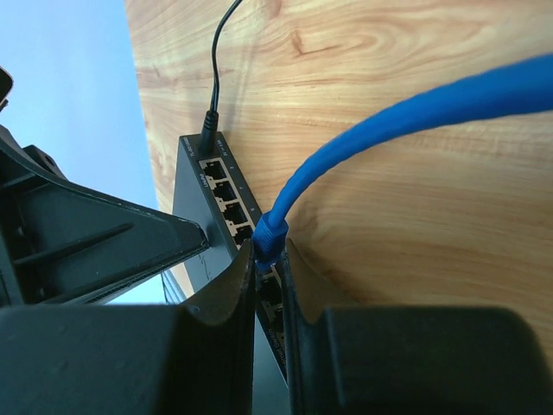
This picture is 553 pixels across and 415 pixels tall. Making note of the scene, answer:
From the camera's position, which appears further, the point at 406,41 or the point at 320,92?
the point at 320,92

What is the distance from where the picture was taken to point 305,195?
0.447 feet

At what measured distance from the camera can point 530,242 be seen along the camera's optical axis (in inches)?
2.65

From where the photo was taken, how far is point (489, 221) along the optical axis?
7.4 centimetres

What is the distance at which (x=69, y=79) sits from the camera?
1.325 ft

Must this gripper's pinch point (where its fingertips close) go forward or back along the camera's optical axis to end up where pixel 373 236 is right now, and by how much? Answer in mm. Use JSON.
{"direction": "back", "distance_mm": 42}

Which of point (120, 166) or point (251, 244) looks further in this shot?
point (120, 166)

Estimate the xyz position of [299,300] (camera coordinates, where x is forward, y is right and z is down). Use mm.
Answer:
(82, 7, 23)

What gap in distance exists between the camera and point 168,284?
1.676ft

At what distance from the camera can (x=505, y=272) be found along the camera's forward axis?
73 millimetres

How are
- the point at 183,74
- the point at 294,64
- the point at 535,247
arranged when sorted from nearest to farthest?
the point at 535,247, the point at 294,64, the point at 183,74

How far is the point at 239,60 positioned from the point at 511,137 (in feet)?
0.42

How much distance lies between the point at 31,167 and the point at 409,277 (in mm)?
168

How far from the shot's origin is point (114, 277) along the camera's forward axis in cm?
15.3

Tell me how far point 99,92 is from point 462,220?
1.507ft

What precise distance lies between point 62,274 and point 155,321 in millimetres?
149

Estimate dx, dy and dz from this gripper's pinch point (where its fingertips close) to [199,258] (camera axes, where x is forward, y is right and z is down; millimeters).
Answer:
(55, -44, 11)

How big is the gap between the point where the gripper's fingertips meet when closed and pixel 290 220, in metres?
0.02

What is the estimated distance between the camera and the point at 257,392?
16.4 cm

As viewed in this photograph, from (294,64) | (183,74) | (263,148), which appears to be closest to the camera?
(294,64)

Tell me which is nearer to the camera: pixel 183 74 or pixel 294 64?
pixel 294 64

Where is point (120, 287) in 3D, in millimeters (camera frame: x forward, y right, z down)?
(165, -76, 40)

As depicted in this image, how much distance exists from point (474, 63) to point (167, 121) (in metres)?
0.28

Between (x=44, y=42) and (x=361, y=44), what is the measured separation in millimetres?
432

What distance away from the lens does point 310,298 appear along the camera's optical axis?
0.08m

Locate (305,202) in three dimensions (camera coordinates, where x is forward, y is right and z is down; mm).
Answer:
(137, 13, -1)

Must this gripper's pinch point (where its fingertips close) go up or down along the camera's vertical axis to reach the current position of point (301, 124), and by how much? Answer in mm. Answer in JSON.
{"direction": "up", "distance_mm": 51}
